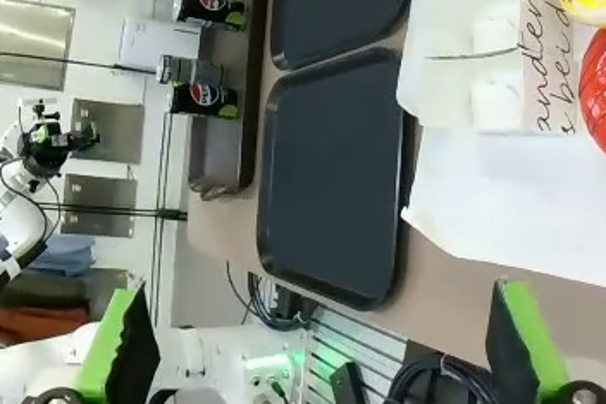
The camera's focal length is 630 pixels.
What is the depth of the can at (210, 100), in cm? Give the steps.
Actual span ≈ 9.7 cm
Endpoints: (169, 96), (237, 103)
Apparent span = sqrt((237 - 169)^2 + (103 - 96)^2) = 68 px
Depth = focal length * actual span / apparent span = 630 * 9.7 / 68 = 89.9 cm
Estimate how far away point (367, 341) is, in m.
0.833
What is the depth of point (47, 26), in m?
3.090
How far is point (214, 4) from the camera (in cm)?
80.4
